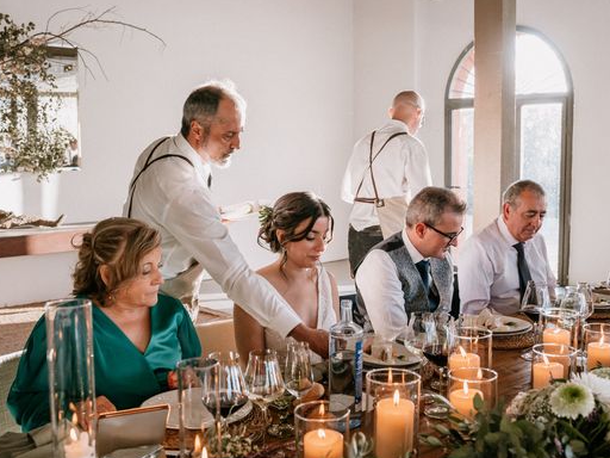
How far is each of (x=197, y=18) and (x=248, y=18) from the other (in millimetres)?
671

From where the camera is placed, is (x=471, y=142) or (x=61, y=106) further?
(x=471, y=142)

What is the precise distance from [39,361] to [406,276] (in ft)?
5.18

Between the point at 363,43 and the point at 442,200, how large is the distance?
244 inches

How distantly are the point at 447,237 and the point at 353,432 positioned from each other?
1485 millimetres

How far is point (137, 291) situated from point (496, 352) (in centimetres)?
118

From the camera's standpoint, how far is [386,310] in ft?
9.32

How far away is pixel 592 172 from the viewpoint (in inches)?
256

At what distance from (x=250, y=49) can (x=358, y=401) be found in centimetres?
662

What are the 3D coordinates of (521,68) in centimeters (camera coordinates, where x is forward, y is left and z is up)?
(697, -220, 163)

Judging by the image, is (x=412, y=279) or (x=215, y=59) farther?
(x=215, y=59)

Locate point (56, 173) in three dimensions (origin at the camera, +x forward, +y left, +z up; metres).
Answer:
(6.40, 2.27, 0.51)

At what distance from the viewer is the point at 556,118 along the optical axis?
6764 mm

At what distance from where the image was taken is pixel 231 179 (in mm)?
7742

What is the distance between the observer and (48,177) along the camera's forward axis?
633 cm

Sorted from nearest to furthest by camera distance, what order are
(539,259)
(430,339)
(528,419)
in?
(528,419)
(430,339)
(539,259)

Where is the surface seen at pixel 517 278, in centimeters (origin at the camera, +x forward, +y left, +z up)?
(341, -106, -25)

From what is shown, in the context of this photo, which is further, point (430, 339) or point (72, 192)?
point (72, 192)

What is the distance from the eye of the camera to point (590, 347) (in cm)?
188

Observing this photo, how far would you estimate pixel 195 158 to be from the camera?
2.84m

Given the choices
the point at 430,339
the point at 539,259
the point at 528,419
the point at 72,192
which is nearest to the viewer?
the point at 528,419

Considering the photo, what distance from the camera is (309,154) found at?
27.9ft

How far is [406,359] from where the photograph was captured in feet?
6.50
